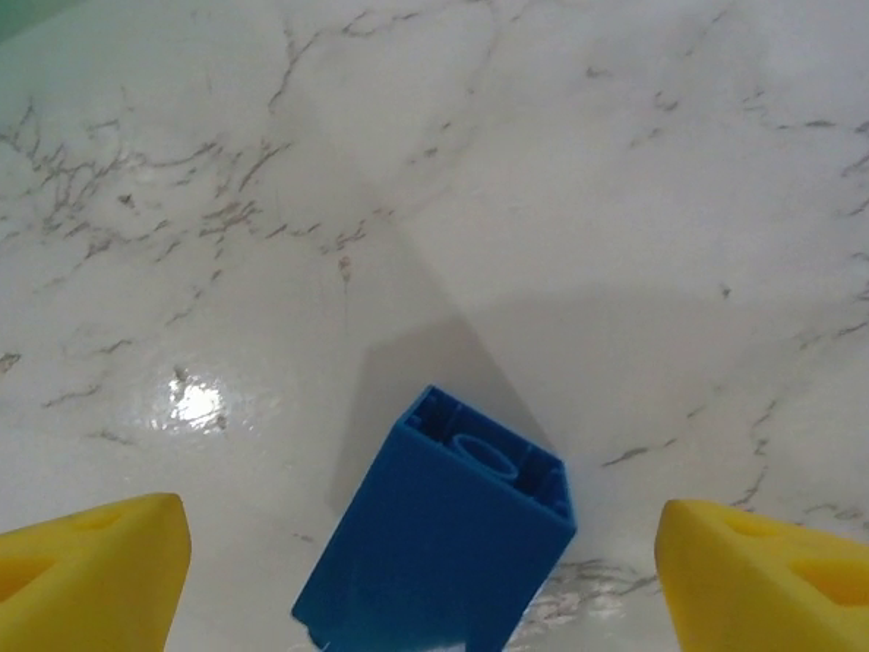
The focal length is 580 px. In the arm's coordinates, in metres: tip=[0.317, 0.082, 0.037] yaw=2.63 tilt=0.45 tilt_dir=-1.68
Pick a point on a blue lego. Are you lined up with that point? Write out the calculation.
Blue lego: at (448, 519)
Going straight down, the gripper lands at: (423, 527)
Gap right in the picture ≈ 0.005 m
Gap up in the picture ≈ 0.004 m
Picture right, in the arm's axes = (cos(yaw), sin(yaw)) = (cos(2.63), sin(2.63)) = (-0.872, 0.490)
Picture up, in the arm's axes = (-sin(yaw), cos(yaw)) = (-0.490, -0.872)
Move = gap right * picture right + gap up * picture up = 0.005 * (-0.872, 0.490) + 0.004 * (-0.490, -0.872) = (-0.006, -0.001) m
Target = tip + move = (0.317, 0.082) + (-0.006, -0.001) = (0.311, 0.081) m
Length of the move = sqrt((-0.006)^2 + (-0.001)^2) = 0.006 m
Lined up (within 0.02 m)? 0.006 < 0.02, so yes
